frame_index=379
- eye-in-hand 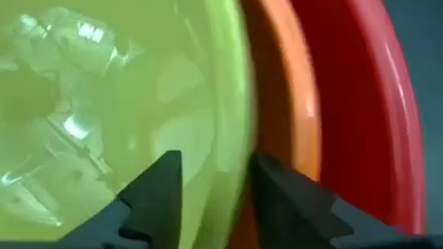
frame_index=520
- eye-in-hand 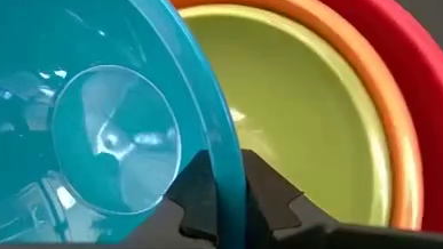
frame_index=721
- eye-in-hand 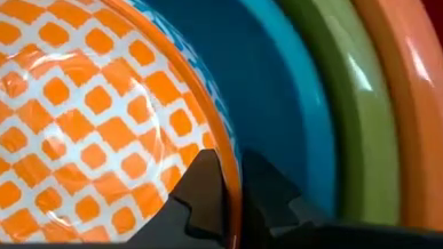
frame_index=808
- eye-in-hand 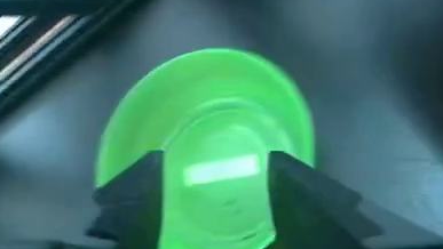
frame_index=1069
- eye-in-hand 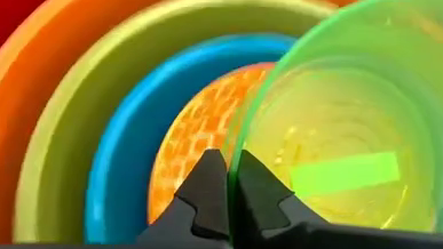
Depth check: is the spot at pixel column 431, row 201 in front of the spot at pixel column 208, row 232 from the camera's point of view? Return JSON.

{"answer": false}

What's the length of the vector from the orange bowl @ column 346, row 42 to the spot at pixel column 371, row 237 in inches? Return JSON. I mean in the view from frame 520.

{"answer_in": 7.0}

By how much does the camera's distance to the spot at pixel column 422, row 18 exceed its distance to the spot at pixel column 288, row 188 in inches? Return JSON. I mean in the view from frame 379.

{"answer_in": 5.6}

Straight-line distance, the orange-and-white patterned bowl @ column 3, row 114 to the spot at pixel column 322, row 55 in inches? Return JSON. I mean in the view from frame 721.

{"answer_in": 4.6}

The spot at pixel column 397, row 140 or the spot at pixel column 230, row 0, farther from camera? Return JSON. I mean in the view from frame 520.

{"answer": "spot at pixel column 230, row 0"}

